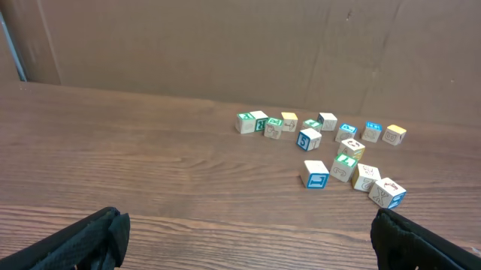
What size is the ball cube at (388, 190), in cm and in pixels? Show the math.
Physical size ~ 4.1 cm
Edges: (378, 205), (395, 182)
Size in the image = sqrt((395 - 378)**2 + (205 - 182)**2) = 29 px
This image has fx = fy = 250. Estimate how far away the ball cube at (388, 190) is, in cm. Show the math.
Depth = focal length * physical size / size in the image = 250 * 4.1 / 29 = 35.3 cm
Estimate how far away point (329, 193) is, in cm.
36.3
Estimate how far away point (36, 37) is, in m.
0.600
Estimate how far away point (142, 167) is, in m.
0.368
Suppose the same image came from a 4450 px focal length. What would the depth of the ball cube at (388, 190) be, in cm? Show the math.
Depth = focal length * physical size / size in the image = 4450 * 4.1 / 29 = 629.1 cm
